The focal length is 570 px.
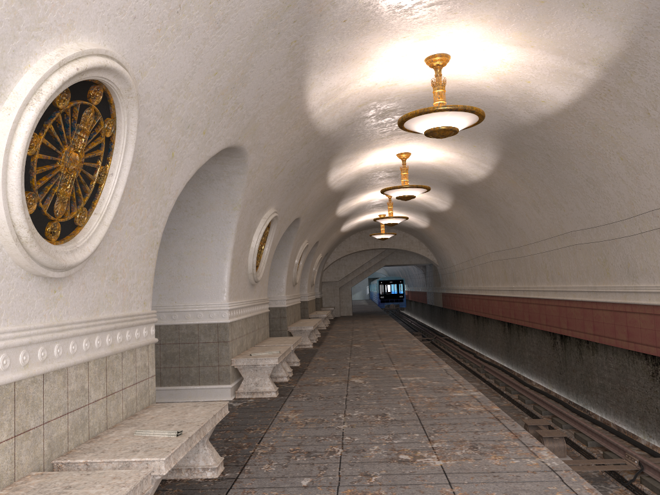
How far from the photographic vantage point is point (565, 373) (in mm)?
11253

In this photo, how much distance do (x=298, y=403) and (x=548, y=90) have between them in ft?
16.0

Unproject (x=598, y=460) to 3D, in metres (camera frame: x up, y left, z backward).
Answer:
(-2.68, -3.38, -7.19)

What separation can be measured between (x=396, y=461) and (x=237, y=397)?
3.35 meters

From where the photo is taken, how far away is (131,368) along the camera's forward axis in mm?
4116

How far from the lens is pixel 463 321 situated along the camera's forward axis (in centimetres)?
2184

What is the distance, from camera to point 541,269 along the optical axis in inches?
474

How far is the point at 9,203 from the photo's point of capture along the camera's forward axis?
253 cm

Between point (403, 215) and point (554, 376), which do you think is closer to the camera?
point (554, 376)

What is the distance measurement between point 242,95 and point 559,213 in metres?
6.94

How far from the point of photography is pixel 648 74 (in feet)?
18.4

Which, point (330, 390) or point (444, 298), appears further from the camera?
point (444, 298)

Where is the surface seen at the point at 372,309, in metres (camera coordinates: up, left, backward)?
(-3.81, -2.61, -35.39)

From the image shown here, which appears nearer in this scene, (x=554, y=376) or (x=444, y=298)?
(x=554, y=376)

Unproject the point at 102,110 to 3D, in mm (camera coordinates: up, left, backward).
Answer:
(814, 1351, -3398)

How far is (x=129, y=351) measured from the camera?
4.09m

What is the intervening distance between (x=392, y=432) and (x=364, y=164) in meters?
7.28

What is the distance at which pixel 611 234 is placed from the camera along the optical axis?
8.49m

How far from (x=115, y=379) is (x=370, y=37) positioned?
4.04 metres

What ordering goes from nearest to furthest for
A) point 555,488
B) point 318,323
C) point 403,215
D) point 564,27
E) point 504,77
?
point 555,488 < point 564,27 < point 504,77 < point 318,323 < point 403,215

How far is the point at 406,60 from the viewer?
21.9 feet

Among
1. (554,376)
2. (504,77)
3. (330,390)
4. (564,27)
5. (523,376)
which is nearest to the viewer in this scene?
(564,27)

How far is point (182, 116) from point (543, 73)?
14.6 ft
